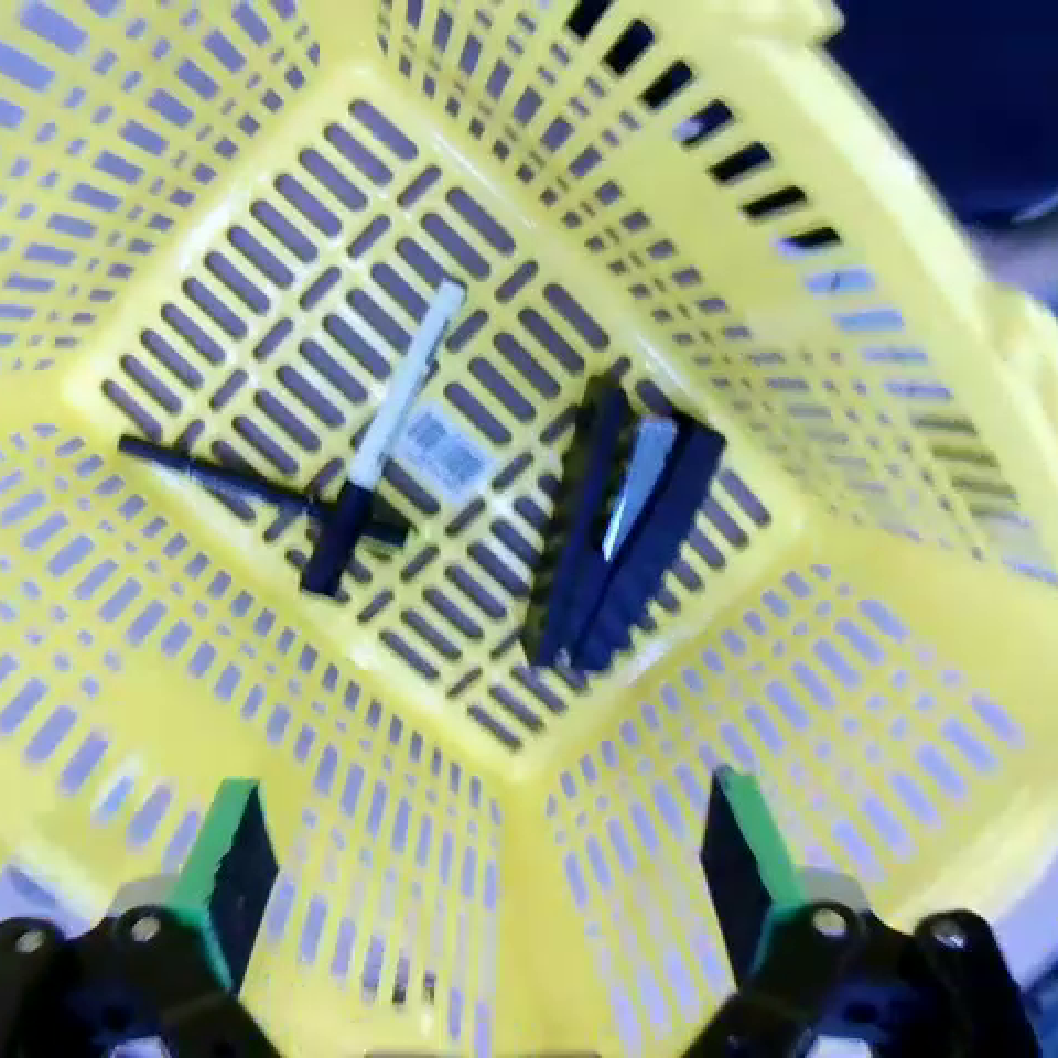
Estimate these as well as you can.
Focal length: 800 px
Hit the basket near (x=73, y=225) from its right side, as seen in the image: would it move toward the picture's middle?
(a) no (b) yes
a
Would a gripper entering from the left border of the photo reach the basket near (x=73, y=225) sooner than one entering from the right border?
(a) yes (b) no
a
